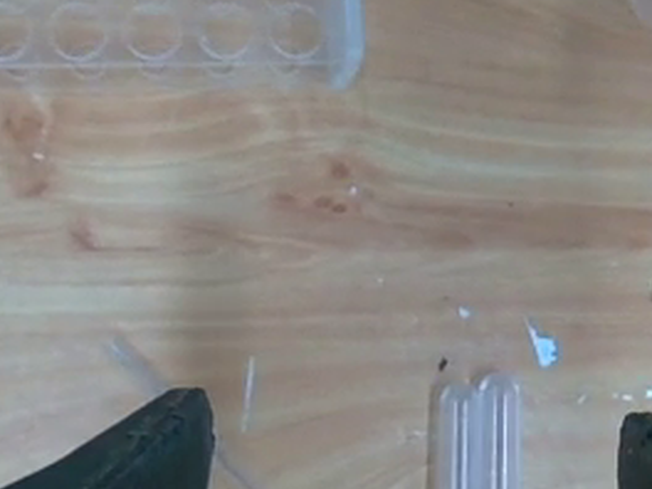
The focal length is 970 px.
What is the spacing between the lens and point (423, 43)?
307 millimetres

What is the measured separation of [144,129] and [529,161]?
4.71 inches

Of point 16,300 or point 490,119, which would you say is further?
point 490,119

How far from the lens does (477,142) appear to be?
30.6 cm

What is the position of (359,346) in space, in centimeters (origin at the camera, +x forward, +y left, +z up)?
(29.6, -1.1, -3.2)

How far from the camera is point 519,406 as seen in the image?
0.299 metres

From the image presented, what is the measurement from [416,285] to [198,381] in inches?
2.84

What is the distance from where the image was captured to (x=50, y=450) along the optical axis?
0.282m

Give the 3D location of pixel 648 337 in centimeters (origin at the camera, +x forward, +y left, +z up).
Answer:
(30.7, -10.6, -3.0)

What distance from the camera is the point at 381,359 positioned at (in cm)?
29.6

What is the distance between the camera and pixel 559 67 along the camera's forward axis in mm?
312

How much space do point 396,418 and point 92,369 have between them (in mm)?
91

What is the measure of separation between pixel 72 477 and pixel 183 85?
0.202m

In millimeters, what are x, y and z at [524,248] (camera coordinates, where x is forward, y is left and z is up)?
(305, -64, -1)

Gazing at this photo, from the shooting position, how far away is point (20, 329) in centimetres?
28.5

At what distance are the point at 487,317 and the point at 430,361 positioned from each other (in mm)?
23

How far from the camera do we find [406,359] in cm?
29.7

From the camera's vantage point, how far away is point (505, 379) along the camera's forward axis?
0.976ft

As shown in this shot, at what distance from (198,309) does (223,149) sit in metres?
0.049
